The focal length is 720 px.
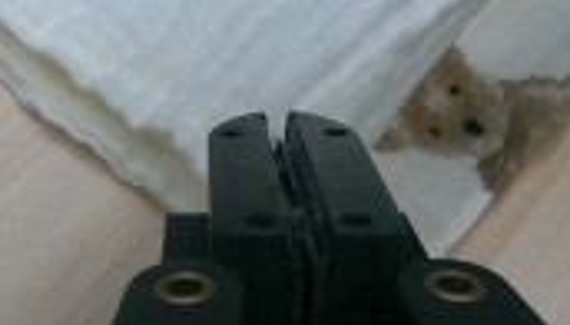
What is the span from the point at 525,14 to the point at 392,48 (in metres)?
0.043

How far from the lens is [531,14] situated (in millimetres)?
197

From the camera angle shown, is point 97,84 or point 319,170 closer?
point 319,170

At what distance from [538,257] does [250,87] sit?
76 millimetres

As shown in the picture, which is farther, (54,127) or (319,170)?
(54,127)

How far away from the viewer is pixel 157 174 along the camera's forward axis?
161 millimetres

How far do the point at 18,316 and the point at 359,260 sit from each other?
9.1 cm

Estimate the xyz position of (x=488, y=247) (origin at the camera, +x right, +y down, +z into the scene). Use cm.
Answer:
(4.6, 1.9, 16.7)

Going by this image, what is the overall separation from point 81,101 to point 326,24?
2.45 inches

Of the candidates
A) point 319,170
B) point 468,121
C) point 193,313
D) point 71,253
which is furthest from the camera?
point 468,121

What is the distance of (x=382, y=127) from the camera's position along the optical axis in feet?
0.577

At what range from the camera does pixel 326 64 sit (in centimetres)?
17.5

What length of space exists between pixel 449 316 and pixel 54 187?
0.110 metres

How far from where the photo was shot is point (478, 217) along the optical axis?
6.69 inches

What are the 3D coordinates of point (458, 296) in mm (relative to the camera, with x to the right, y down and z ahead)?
(18, 14, 76)

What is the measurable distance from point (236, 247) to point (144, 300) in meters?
0.014

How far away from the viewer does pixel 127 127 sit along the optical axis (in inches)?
6.39

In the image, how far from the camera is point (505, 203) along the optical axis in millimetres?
172

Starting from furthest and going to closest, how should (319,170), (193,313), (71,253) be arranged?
1. (71,253)
2. (319,170)
3. (193,313)

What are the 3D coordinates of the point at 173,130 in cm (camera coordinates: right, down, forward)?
(-2.5, -0.7, 16.2)

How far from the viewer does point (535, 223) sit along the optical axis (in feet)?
0.562

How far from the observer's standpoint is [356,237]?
8.2 cm
